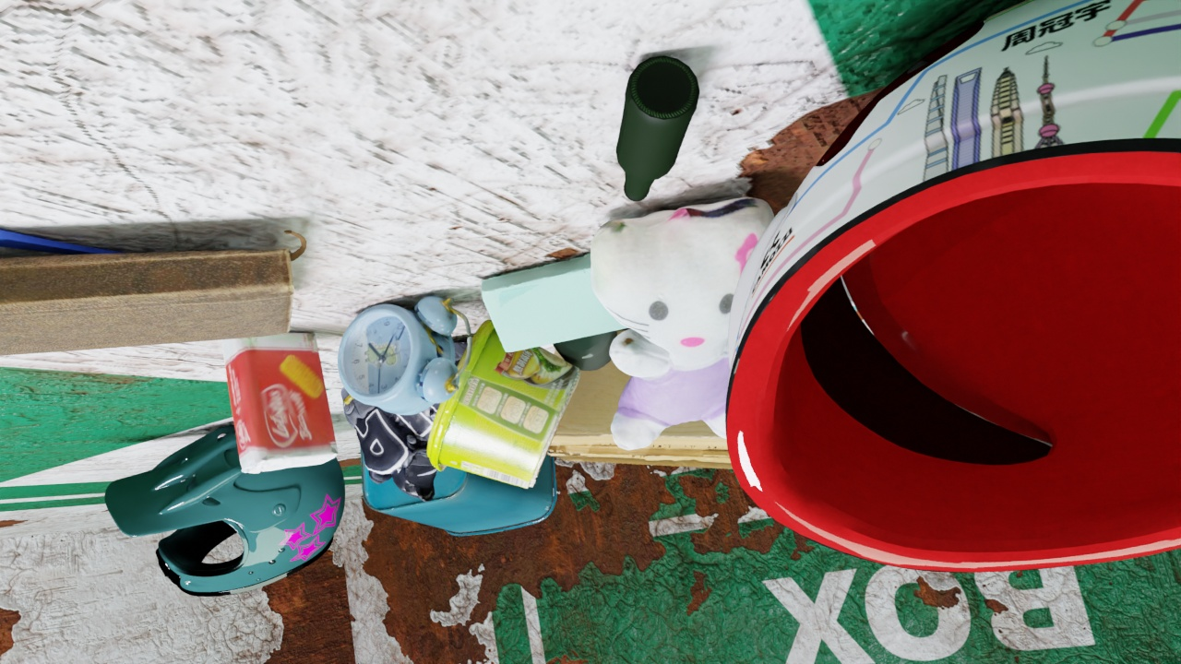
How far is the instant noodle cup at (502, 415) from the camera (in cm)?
75.7
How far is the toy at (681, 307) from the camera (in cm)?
61.0
